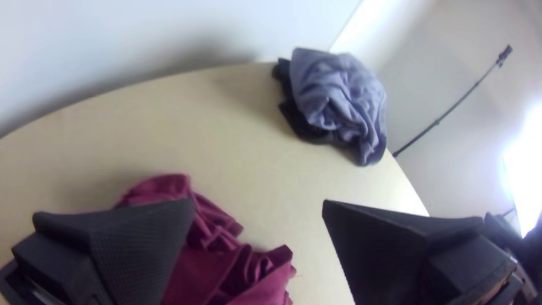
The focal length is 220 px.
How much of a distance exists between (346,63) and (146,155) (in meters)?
0.37

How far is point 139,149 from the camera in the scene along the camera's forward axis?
25.5 centimetres

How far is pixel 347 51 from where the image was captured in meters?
0.91

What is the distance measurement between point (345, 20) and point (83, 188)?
35.87 inches

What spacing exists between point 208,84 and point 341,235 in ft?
1.16

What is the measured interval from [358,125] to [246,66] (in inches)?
10.25

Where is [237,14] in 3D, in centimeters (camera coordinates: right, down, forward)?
(-7.5, -33.0, 43.7)

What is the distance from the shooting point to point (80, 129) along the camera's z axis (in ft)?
0.74

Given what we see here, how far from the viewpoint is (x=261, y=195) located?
295 millimetres

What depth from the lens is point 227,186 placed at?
0.28 metres

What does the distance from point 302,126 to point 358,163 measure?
147 millimetres

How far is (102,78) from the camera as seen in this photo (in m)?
0.34

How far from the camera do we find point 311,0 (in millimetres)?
520

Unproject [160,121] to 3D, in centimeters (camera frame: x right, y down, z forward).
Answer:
(-16.3, -4.7, 29.1)

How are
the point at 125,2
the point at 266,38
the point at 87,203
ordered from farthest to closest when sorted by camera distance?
the point at 266,38 > the point at 125,2 > the point at 87,203

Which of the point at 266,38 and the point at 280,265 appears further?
the point at 266,38

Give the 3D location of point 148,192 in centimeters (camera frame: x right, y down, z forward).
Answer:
(-12.7, 4.3, 19.9)

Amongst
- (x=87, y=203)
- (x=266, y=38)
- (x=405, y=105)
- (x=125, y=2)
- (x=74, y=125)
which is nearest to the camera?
(x=87, y=203)

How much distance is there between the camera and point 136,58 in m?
0.37

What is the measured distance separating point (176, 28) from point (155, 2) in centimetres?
8.7

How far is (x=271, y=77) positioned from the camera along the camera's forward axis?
1.490ft

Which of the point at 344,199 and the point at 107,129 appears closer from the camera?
the point at 107,129
